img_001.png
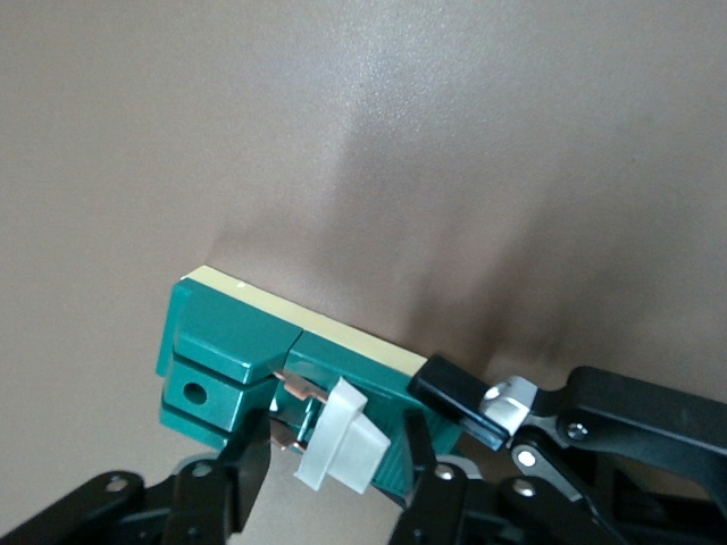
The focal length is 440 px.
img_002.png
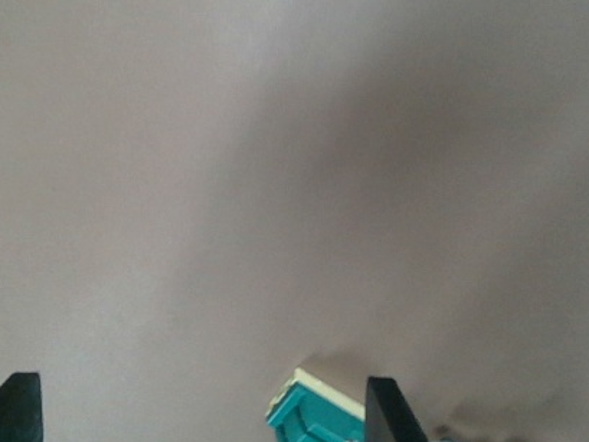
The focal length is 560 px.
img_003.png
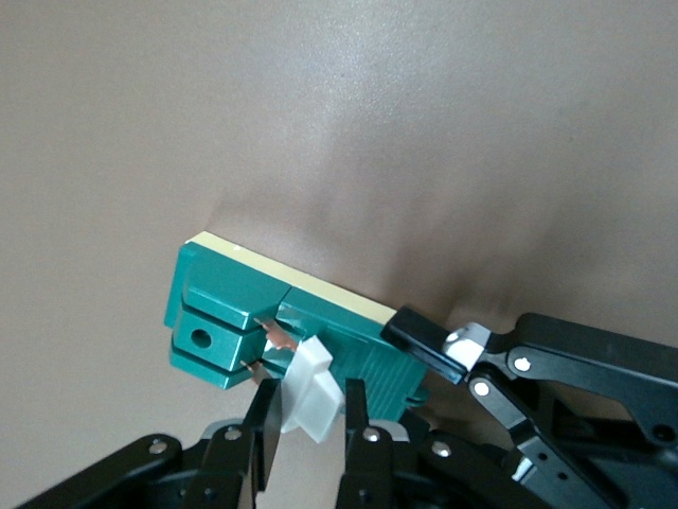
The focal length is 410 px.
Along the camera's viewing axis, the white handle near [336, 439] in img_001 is 14.5 cm out.
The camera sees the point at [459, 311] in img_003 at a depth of 19.0 cm.
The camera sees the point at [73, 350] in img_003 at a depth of 23.4 cm.
